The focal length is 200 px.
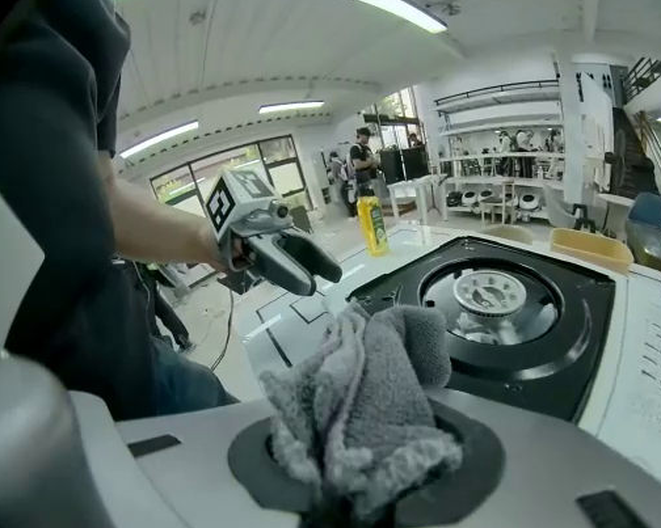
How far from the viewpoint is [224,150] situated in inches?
171.92

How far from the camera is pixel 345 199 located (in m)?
5.277

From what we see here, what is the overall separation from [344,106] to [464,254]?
565.5cm

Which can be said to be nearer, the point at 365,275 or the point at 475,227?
the point at 365,275

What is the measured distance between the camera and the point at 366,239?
48.9 cm

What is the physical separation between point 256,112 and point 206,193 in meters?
2.114

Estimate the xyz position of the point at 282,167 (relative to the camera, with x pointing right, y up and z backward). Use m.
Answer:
(-1.322, 2.578, -5.136)

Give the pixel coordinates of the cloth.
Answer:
(365, 392)

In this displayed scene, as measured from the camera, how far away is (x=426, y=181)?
2.505 metres

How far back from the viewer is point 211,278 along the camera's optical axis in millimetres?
4374

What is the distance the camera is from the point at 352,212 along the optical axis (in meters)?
5.137

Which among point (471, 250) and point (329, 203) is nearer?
point (471, 250)

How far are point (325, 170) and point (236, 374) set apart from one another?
4977 millimetres

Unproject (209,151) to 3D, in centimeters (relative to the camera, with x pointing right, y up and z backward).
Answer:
(-287.7, 262.0, -414.0)

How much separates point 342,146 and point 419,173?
3300mm

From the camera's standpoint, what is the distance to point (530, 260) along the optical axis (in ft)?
0.522

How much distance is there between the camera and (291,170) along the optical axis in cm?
526.2

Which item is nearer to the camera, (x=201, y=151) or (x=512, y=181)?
(x=512, y=181)
